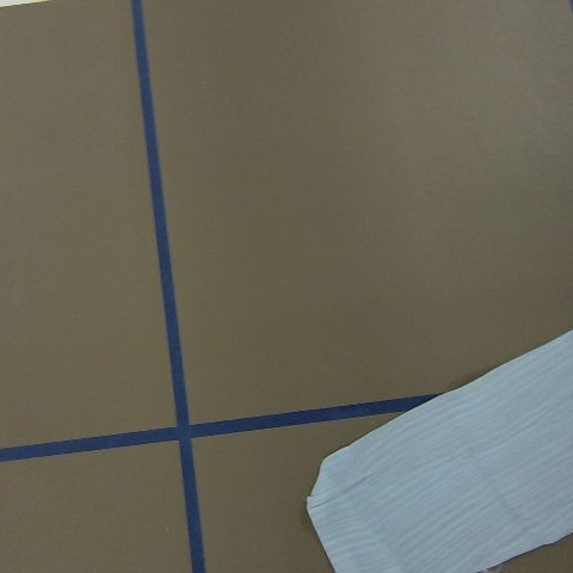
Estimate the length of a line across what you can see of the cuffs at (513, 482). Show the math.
Actual size ≈ 12.5 cm
Opposite edges: (458, 389), (550, 542)
Size in pixels = sqrt((550 - 458)^2 + (542 - 389)^2) = 179 px
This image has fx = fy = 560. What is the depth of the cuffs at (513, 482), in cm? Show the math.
Distance = focal length * actual size / size in pixels = 560 * 12.5 / 179 = 39.1 cm
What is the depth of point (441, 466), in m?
0.412
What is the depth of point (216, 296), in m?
0.441
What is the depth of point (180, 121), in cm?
47.0
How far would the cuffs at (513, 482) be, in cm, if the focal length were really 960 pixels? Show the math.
Distance = focal length * actual size / size in pixels = 960 * 12.5 / 179 = 67.0 cm
